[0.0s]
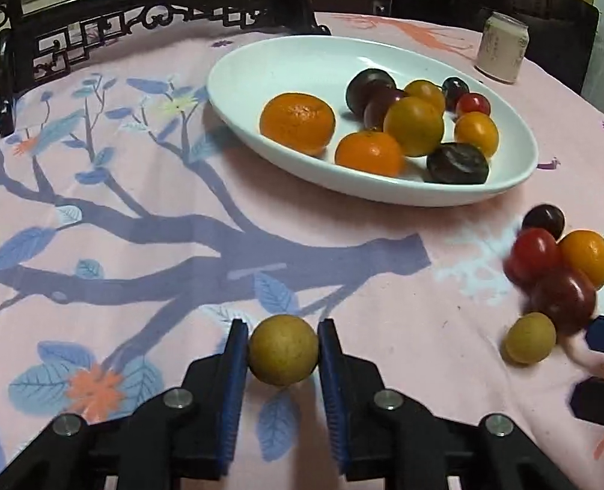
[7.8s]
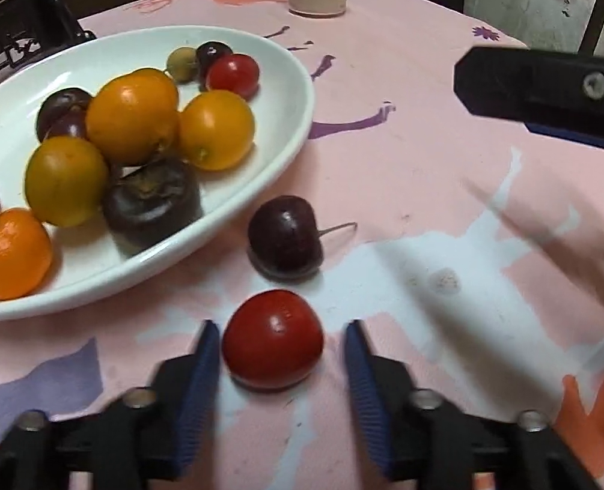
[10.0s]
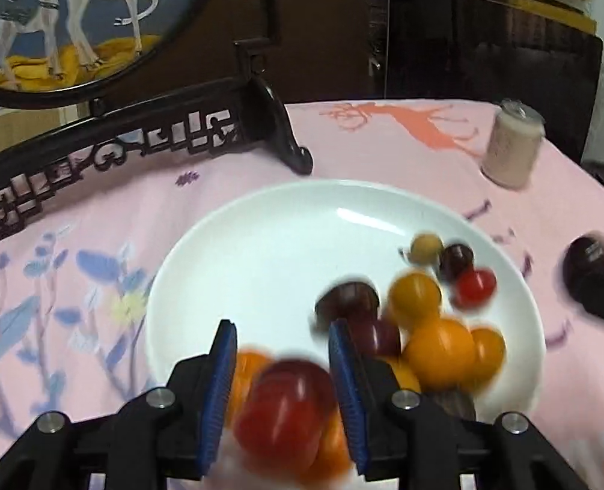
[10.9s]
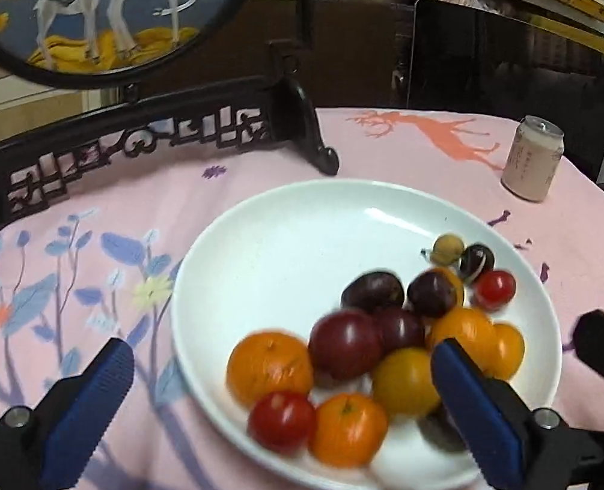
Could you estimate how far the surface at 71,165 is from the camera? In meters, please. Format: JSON {"result_m": 0.309}
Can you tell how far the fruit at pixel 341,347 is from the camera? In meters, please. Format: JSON {"result_m": 0.172}
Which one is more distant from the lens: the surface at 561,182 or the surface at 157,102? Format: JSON {"result": "surface at 561,182"}
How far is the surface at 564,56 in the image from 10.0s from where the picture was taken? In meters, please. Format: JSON {"result_m": 1.079}
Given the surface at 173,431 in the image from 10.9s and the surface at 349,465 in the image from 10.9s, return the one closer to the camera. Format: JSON {"result": "surface at 349,465 in the image from 10.9s"}
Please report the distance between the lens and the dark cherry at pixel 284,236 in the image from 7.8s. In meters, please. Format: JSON {"result_m": 0.129}
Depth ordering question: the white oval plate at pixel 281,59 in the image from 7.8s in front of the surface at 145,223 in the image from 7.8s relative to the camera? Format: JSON {"result": false}
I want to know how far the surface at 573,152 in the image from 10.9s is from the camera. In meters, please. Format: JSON {"result_m": 1.251}
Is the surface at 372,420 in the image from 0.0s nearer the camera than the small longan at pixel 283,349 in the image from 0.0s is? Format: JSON {"result": true}
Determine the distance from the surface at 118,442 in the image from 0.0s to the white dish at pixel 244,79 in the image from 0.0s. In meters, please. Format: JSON {"result_m": 0.274}
